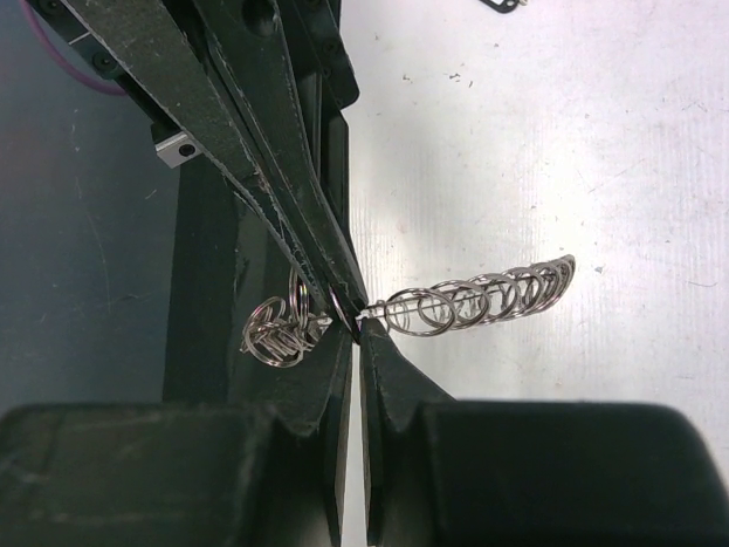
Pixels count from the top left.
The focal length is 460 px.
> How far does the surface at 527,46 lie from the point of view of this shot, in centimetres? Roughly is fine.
Depth: 38 cm.
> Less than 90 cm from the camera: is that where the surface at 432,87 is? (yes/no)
Yes
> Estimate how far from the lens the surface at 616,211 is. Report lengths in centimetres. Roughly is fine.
Maybe 35 cm.
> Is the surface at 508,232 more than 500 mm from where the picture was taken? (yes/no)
No
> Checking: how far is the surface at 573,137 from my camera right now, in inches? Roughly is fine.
Maybe 14 in.
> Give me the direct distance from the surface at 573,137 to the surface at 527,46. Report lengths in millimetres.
About 89 mm.
